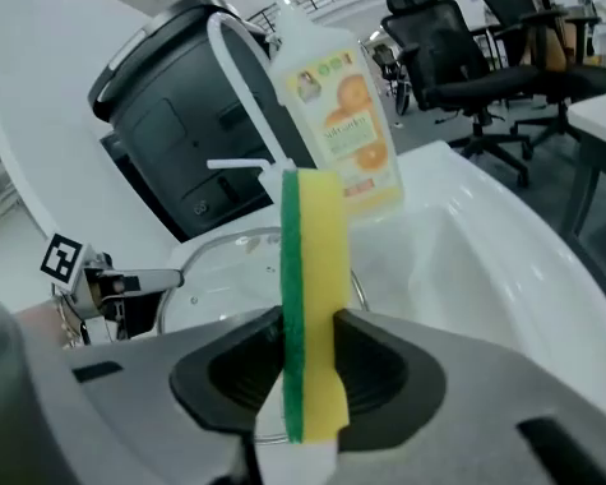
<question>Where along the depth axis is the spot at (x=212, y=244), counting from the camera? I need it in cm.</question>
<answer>It's roughly 44.5 centimetres from the lens.</answer>
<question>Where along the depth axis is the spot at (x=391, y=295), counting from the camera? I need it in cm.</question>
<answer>It's roughly 30.7 centimetres from the lens.</answer>
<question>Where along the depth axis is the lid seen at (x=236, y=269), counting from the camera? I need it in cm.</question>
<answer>It's roughly 36.8 centimetres from the lens.</answer>
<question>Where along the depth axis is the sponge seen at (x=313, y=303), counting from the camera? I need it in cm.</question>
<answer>It's roughly 10.2 centimetres from the lens.</answer>
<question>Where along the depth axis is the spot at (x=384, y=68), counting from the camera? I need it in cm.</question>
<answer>It's roughly 270.7 centimetres from the lens.</answer>
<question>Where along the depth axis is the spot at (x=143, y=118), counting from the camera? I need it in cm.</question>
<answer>It's roughly 37.5 centimetres from the lens.</answer>
